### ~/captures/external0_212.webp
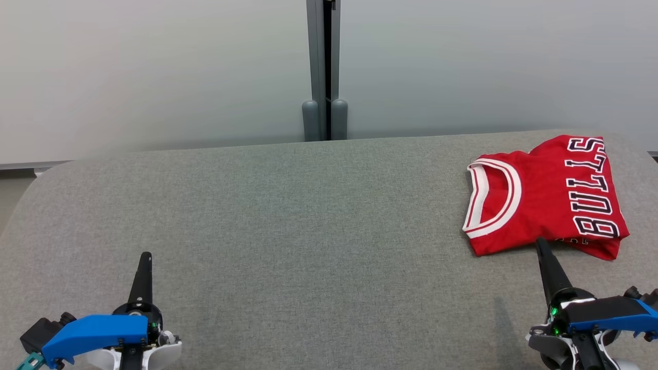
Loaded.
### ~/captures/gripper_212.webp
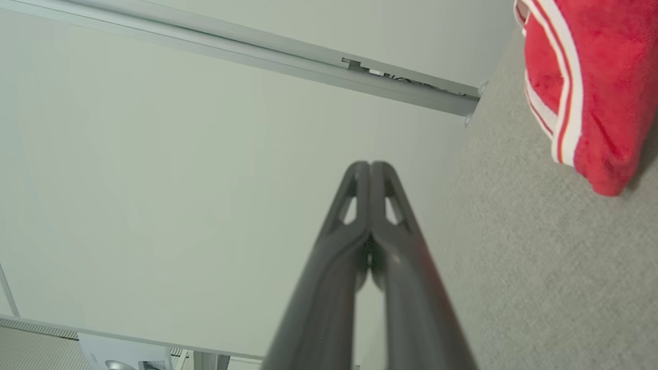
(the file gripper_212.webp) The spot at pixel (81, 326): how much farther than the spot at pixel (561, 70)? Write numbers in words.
One thousand one hundred nineteen millimetres.
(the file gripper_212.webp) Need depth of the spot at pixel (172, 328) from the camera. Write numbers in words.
One thousand three hundred forty-seven millimetres.
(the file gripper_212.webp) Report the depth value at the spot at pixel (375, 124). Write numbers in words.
Seven hundred ninety-six millimetres.
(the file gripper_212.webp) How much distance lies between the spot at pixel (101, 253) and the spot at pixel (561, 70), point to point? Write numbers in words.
One thousand two hundred fifteen millimetres.
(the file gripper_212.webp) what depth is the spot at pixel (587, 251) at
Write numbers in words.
One hundred ninety-eight millimetres.
